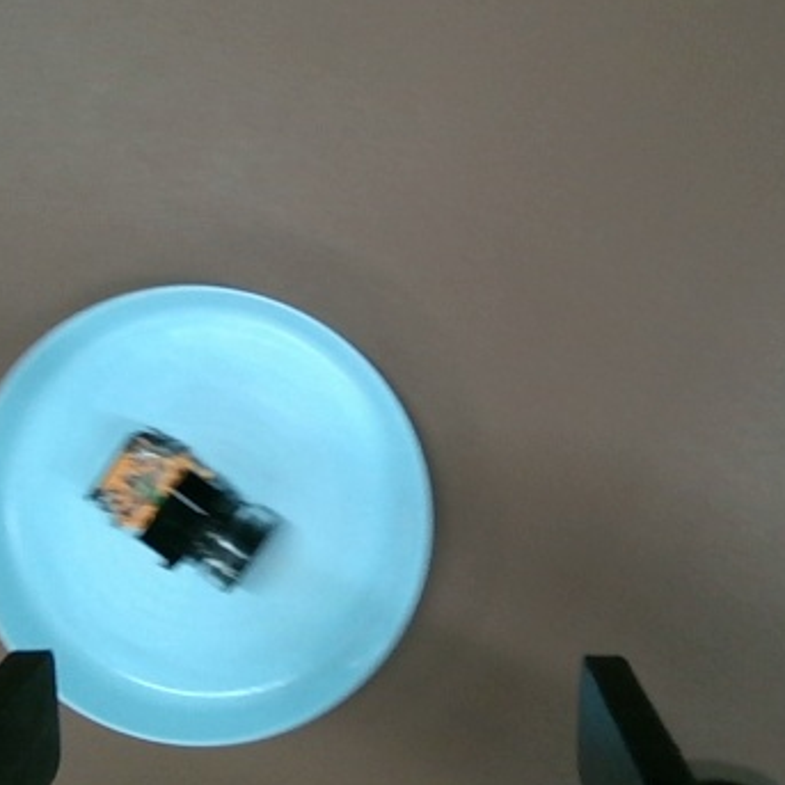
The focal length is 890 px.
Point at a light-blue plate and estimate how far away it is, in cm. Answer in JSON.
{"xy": [179, 660], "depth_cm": 37.3}
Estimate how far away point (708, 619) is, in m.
0.37
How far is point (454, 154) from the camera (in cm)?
36.3
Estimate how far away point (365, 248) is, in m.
0.36
